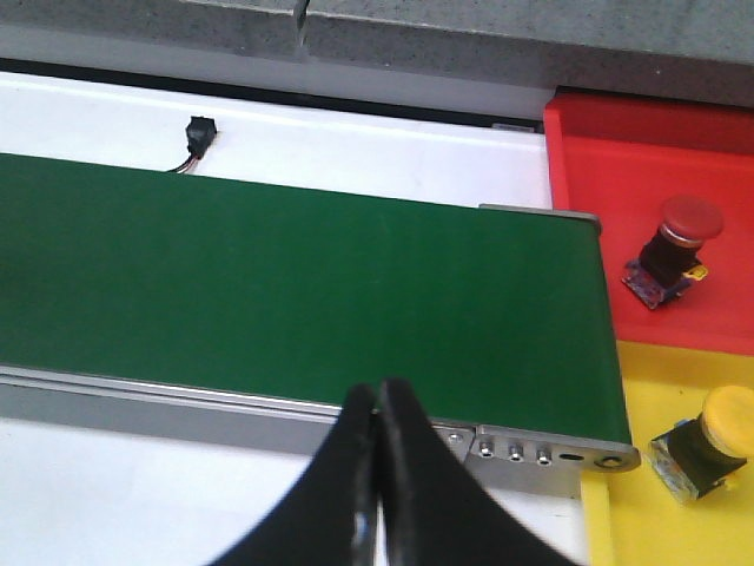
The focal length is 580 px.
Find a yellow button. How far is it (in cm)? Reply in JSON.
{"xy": [728, 406], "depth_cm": 28.9}
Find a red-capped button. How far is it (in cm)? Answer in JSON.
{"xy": [695, 218], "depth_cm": 36.6}
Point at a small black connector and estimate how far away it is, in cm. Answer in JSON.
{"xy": [200, 130], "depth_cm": 49.7}
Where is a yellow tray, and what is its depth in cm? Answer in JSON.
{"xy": [637, 525], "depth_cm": 32.3}
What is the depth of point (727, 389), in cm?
29.5
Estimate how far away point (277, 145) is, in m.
0.510
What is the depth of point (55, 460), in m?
0.339
